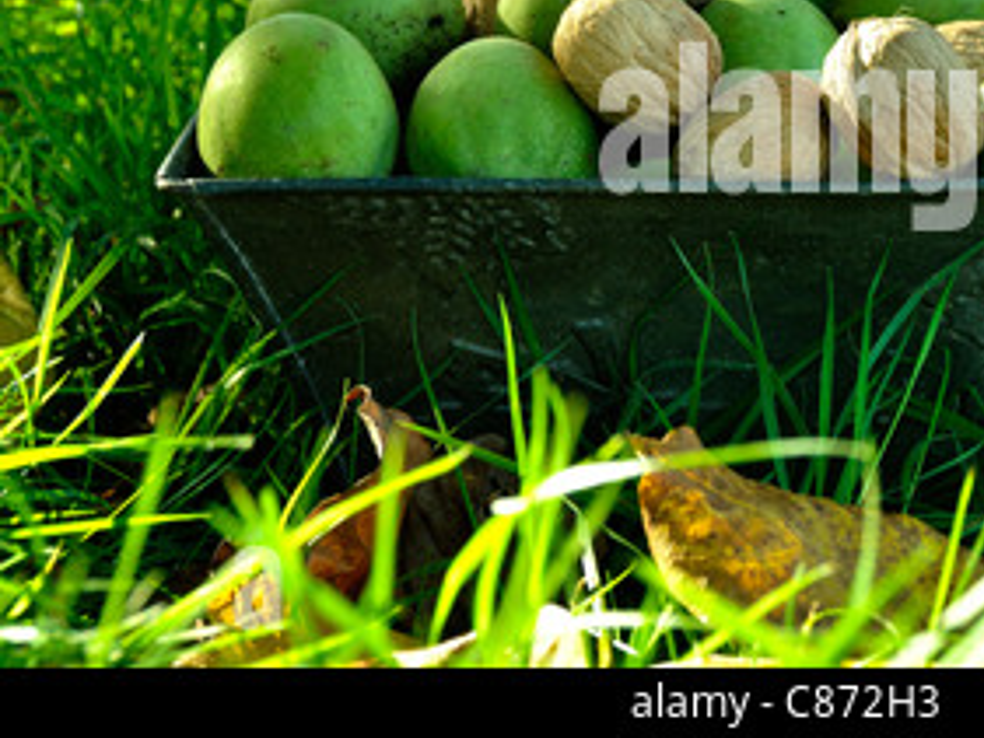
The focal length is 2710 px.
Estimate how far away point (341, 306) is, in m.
0.650
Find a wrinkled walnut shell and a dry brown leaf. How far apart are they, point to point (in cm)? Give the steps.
Wrinkled walnut shell: pixel (905, 99), depth ≈ 63.3 cm
Dry brown leaf: pixel (821, 547), depth ≈ 60.0 cm
Gap across the image ≈ 10.2 cm
Depth gap = 63.3 − 60.0 = 3.3 cm
Straight-line distance = √(gap across the image² + depth gap²) = √(10.2² + 3.3²) = 10.7 cm
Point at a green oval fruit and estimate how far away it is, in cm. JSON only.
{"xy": [369, 1], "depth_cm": 68.6}
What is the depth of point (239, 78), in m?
0.645
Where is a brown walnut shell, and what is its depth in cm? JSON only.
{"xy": [639, 54], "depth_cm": 65.0}
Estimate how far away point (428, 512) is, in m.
0.639
